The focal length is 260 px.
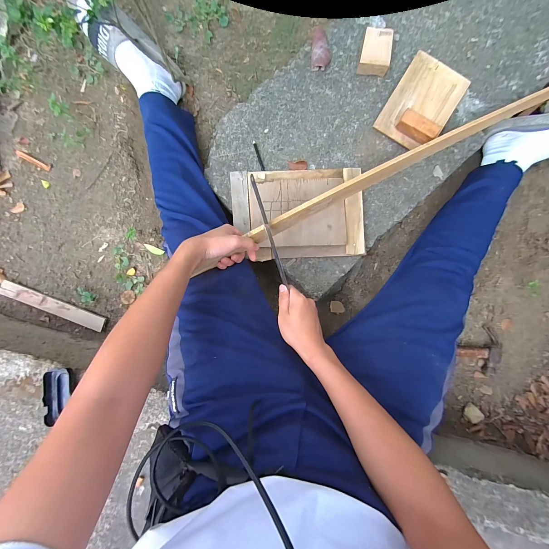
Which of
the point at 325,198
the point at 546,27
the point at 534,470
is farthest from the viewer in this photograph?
the point at 546,27

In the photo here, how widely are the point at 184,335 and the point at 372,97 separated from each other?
2.348ft

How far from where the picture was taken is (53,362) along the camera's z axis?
1.763ft

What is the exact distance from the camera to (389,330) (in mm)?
486

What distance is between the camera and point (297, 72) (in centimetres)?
64.7

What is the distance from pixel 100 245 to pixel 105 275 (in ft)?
0.277

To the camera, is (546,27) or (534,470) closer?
(534,470)

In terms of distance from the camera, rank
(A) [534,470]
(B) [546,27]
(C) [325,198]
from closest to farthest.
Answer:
(C) [325,198] < (A) [534,470] < (B) [546,27]

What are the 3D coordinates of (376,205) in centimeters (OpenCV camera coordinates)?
(25.4, -17.2, 64.0)

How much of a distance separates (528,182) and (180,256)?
986 mm

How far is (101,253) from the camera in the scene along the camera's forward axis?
0.716 m

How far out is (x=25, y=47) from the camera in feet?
2.360

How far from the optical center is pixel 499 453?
0.646 meters

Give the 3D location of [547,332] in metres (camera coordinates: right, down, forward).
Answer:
(0.765, 0.162, 0.720)

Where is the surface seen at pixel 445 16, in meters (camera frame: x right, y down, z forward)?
(0.445, -0.672, 0.669)

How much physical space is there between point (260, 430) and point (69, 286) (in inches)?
26.86

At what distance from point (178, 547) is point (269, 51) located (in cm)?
102.6

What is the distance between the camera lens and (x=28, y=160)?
0.717m

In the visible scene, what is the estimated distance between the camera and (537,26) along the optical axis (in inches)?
26.19

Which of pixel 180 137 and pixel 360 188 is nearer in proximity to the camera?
pixel 360 188

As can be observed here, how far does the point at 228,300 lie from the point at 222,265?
0.070 metres

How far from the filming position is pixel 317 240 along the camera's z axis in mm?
594

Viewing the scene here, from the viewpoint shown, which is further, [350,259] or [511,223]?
[511,223]
